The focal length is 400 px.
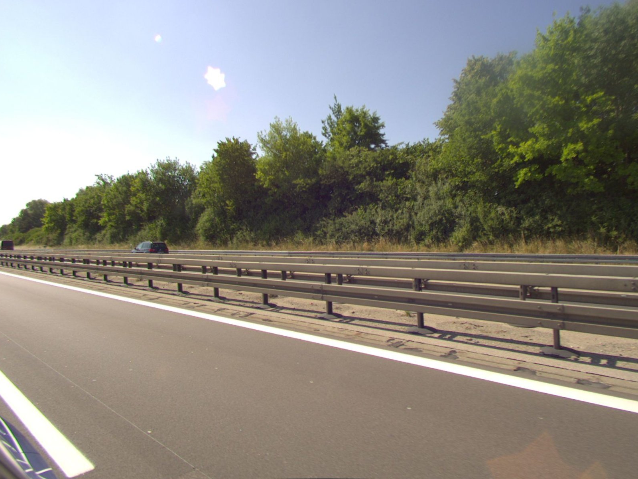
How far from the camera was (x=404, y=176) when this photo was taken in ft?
104

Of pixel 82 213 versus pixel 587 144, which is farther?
pixel 82 213

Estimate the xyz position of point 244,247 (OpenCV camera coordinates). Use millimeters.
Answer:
(-7237, 716, 38934)

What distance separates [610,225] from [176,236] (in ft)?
145

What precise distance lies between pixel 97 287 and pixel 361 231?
720 inches

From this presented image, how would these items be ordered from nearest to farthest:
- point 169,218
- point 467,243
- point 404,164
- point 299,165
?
point 467,243 → point 404,164 → point 299,165 → point 169,218

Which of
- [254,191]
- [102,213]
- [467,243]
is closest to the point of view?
[467,243]

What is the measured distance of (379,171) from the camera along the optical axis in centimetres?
3169

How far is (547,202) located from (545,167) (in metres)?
3.65

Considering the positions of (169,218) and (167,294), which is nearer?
(167,294)

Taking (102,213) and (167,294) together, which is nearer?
(167,294)

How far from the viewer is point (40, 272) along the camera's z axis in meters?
23.7

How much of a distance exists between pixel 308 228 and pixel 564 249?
20245 millimetres

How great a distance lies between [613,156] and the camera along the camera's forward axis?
22340 millimetres

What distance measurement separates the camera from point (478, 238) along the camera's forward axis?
76.6 feet

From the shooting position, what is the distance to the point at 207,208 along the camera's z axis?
1811 inches

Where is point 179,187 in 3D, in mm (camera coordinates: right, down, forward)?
(-18398, -6705, 52958)

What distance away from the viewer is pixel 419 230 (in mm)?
26212

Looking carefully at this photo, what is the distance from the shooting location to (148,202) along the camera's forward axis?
53.0 meters

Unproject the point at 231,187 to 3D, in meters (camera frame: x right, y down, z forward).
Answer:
(-8.98, -5.15, 40.88)

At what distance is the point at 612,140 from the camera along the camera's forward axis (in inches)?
750

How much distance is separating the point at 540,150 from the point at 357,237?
13.4 metres

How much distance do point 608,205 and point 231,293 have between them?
19.4 meters
